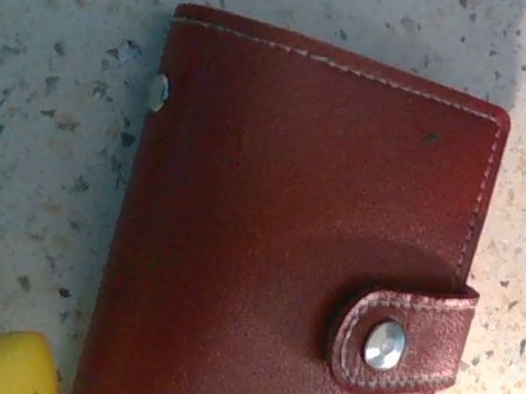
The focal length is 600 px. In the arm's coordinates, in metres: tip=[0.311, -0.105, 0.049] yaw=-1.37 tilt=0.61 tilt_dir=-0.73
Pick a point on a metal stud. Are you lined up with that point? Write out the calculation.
Metal stud: pixel (386, 340)
Spot straight below the gripper: (284, 326)
Gap right in the image: about 0.020 m
Gap up in the image: about -0.006 m
Image right, in the arm's axes = (cos(yaw), sin(yaw)) = (cos(-1.37), sin(-1.37)) = (0.199, -0.980)
Image up, in the arm's axes = (-sin(yaw), cos(yaw)) = (0.980, 0.199)
Move = gap right * image right + gap up * image up = 0.020 * (0.199, -0.980) + (-0.006) * (0.980, 0.199) = (-0.002, -0.021) m
Target = tip + move = (0.311, -0.105) + (-0.002, -0.021) = (0.309, -0.126) m
Distance to move = sqrt((-0.002)^2 + (-0.021)^2) = 0.021 m
Lined up (within 0.02 m)? 0.021 >= 0.02, so no
